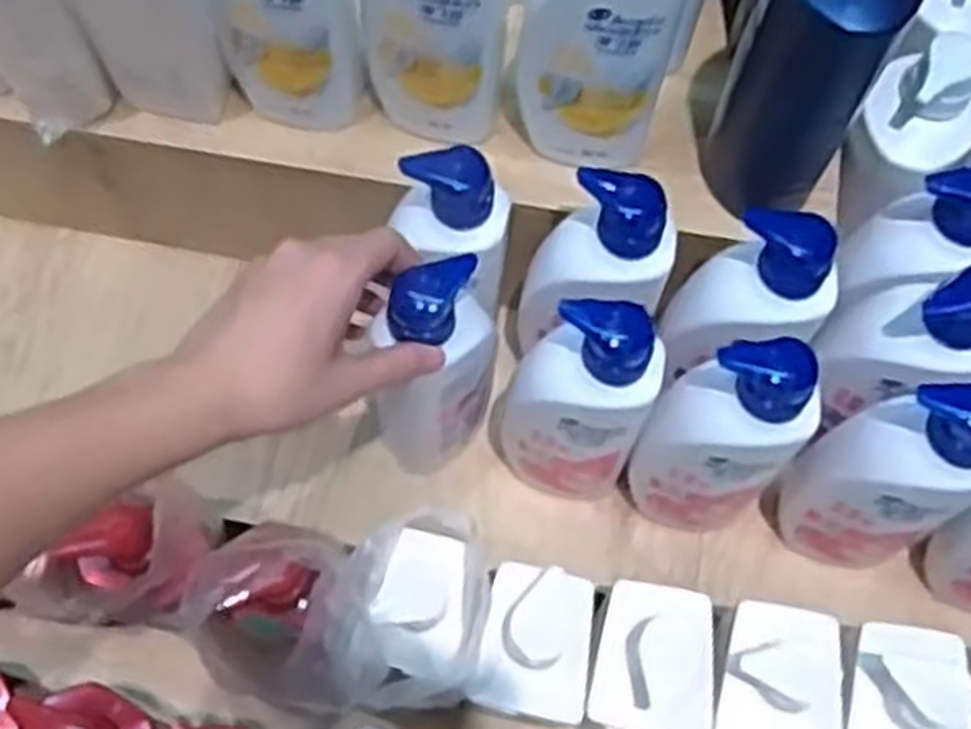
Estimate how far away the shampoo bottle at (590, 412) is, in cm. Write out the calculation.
Edges: (629, 302), (538, 489)
Physical size ≈ 12.1 cm
Size in the image = √((629 − 538)² + (489 − 302)²) = 208 px
Focal length ≈ 1120 px
Depth = focal length × physical size ÷ size in the image = 1120 × 12.1 ÷ 208 = 65.2 cm
